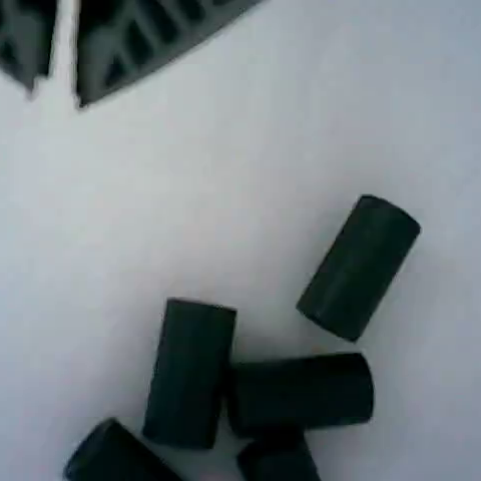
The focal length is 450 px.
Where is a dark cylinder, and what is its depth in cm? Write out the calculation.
Pixel: (358, 278)
Edges: (324, 328), (394, 206)
Size in pixels = sqrt((394 - 324)^2 + (328 - 206)^2) = 141 px
Physical size ≈ 6.8 cm
Depth = focal length * physical size / size in pixels = 450 * 6.8 / 141 = 21.7 cm
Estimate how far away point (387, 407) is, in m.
0.258
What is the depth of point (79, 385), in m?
0.264
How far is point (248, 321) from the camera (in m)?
0.262
